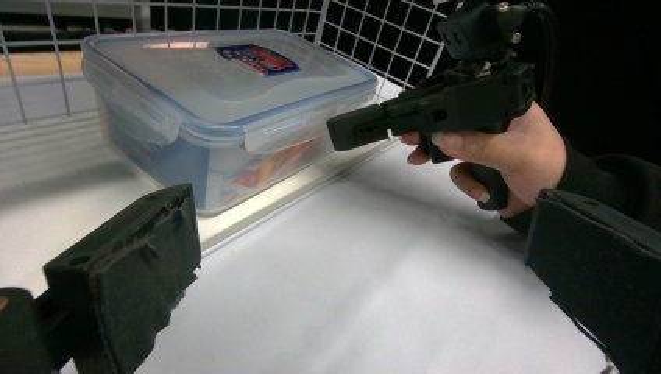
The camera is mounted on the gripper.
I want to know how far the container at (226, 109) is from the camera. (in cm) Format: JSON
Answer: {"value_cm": 19.2}
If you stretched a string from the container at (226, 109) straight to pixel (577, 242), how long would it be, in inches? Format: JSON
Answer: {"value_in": 6.8}
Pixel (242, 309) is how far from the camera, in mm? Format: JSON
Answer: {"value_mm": 183}
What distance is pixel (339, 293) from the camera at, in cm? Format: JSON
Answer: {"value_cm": 20.9}
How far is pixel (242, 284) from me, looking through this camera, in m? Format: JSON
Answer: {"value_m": 0.195}
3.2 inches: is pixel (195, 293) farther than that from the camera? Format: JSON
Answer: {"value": true}
